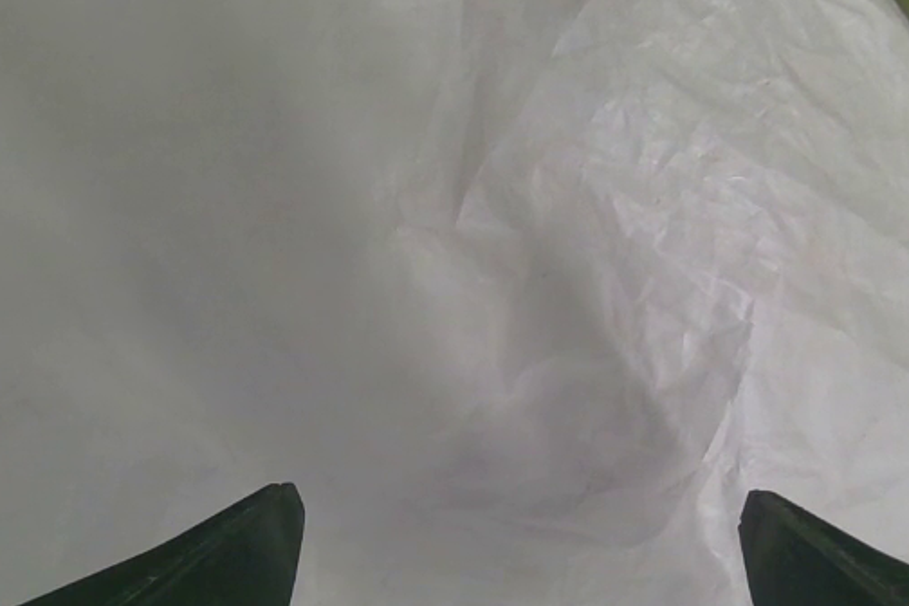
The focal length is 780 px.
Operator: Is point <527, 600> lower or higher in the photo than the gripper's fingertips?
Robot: lower
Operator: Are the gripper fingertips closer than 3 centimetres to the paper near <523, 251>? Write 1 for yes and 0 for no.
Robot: 0
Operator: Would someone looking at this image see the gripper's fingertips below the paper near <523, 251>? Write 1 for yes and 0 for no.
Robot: 1
